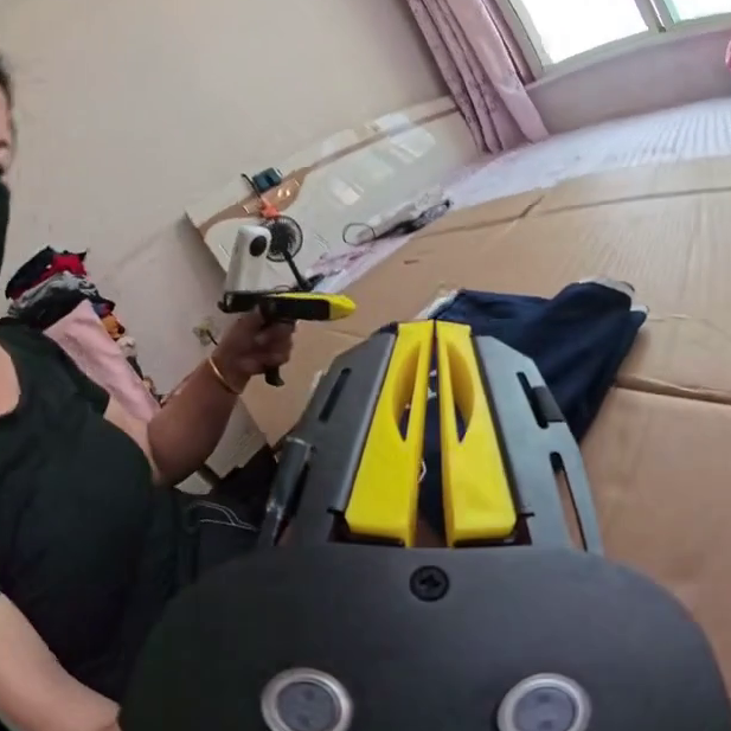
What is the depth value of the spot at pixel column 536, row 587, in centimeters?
4.3 cm.
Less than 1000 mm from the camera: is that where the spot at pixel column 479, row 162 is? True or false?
False.
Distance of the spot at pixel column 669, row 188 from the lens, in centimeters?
45.1 cm.
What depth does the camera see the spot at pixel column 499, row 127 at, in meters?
2.065 m.
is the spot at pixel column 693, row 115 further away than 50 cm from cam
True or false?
True.
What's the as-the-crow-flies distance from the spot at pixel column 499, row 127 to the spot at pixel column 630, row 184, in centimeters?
211.2 cm.
